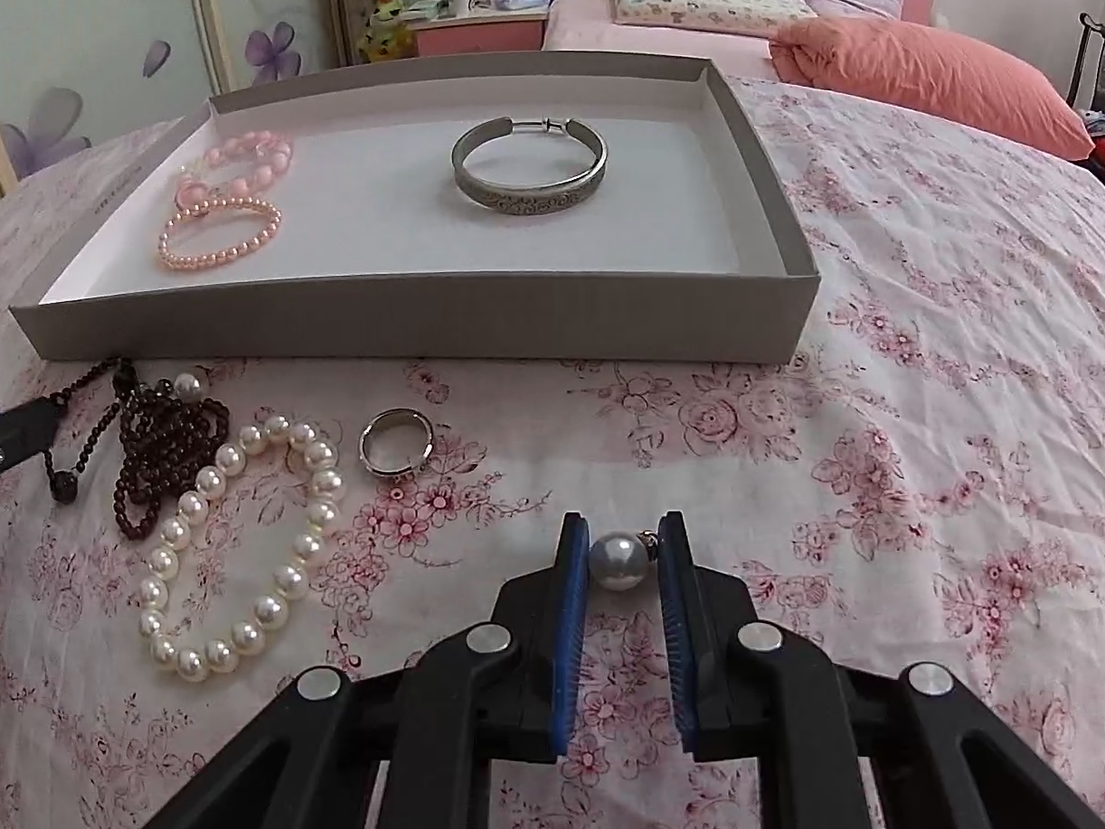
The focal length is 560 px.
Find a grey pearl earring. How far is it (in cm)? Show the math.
Location: (620, 562)
Edge pixels: (619, 532), (619, 591)
Size in the image = 591 − 532 = 59 px
Actual size ≈ 1.3 cm
Distance from the camera = focal length × actual size ÷ size in the image = 560 × 1.3 ÷ 59 = 12.3 cm
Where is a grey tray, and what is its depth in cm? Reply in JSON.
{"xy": [407, 320], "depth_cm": 14.7}
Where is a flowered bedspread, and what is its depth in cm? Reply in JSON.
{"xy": [987, 346], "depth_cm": 18.3}
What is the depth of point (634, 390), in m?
0.160
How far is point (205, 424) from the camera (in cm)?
13.7
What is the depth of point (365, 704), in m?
0.066
